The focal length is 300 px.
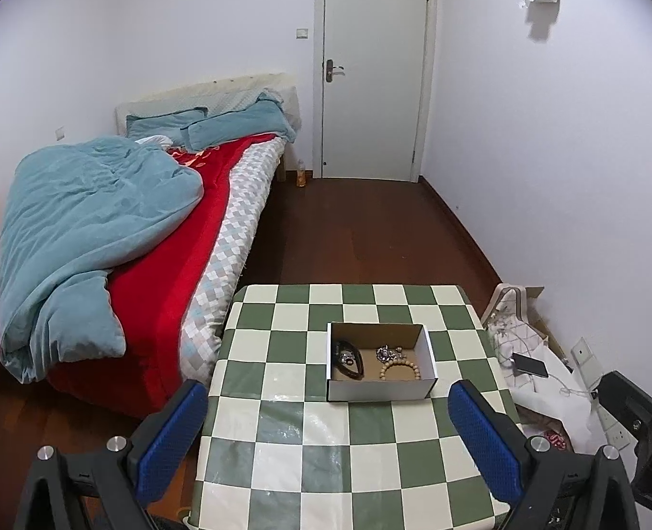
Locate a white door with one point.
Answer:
(371, 75)

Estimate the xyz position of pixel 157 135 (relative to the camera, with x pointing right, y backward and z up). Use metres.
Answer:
(-1.160, -1.672, 0.934)

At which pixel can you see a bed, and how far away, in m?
(131,237), 0.644 m

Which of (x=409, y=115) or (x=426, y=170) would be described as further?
(x=426, y=170)

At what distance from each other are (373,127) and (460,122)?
2.501ft

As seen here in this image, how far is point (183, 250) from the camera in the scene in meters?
0.721

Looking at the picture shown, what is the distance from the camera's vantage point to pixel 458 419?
9.3 cm

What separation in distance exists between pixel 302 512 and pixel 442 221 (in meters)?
1.953

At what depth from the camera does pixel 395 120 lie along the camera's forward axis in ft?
7.056

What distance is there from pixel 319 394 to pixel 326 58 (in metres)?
2.254

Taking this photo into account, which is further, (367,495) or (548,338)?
(548,338)

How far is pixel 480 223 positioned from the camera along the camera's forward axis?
1.519 meters

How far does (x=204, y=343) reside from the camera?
0.544 m

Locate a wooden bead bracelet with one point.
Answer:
(400, 369)

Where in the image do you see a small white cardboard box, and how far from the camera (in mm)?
(380, 388), 430 mm

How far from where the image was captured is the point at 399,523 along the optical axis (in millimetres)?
285

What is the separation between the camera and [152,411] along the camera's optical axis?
555 millimetres

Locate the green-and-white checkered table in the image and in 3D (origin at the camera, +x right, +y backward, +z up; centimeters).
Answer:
[324,458], at (-0.3, -37.2, -28.9)

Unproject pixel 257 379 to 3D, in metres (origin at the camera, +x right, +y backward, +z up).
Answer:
(-0.123, -0.484, -0.202)

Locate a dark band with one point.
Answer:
(348, 360)

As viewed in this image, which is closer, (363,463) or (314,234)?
(363,463)

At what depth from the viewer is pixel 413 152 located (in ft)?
7.631

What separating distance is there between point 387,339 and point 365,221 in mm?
1403
